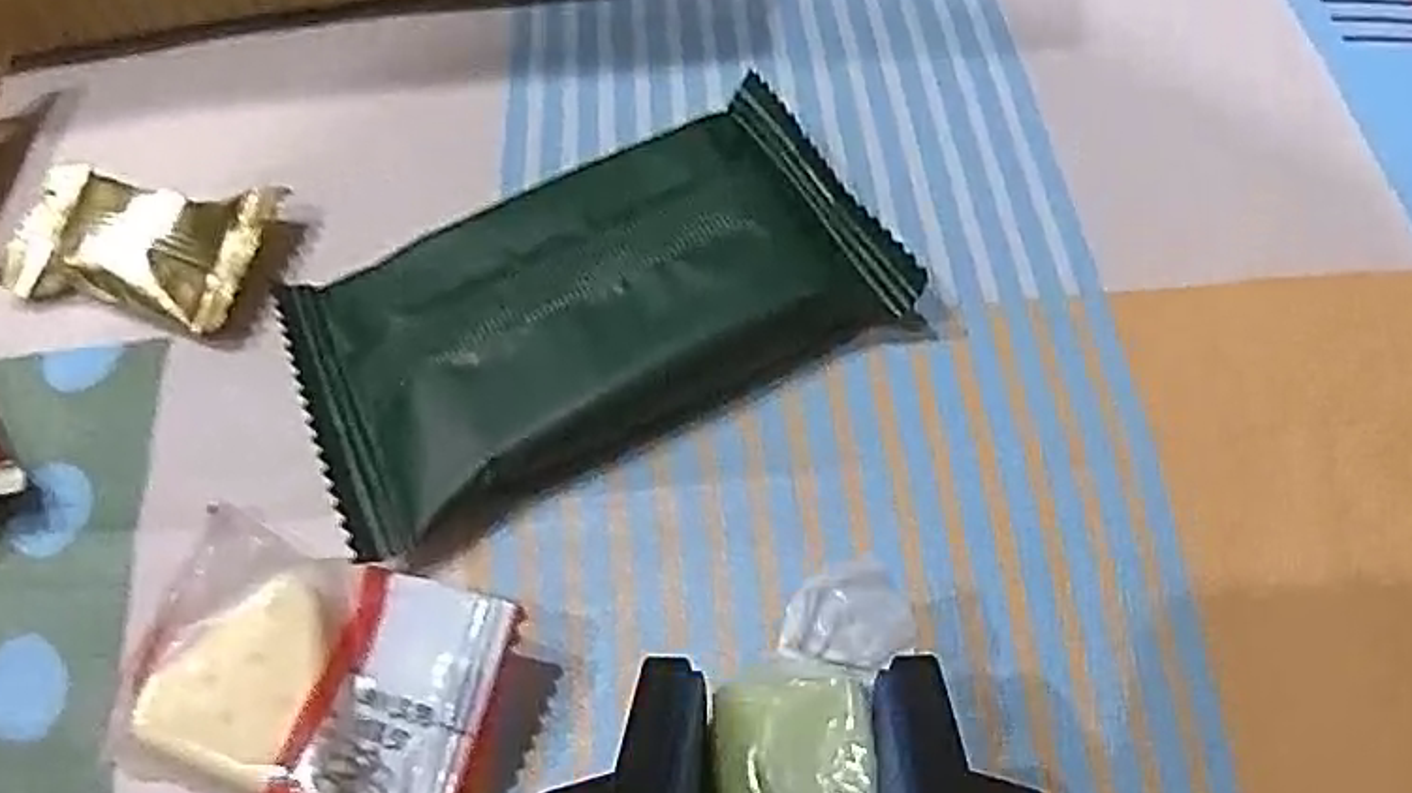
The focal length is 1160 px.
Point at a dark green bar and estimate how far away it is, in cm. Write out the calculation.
Pixel: (602, 327)
Edge pixels: (316, 446), (854, 195)
Span in the image = √((854 − 316)² + (446 − 195)²) = 594 px
Real span ≈ 9.2 cm
Distance = focal length × real span ÷ span in the image = 1160 × 9.2 ÷ 594 = 18.0 cm
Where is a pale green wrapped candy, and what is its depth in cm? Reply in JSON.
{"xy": [794, 782], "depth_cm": 11.1}
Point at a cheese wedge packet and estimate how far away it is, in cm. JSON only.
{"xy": [320, 703], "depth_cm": 13.9}
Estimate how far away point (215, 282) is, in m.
0.18
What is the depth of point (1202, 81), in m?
0.21
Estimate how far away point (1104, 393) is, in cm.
17.6
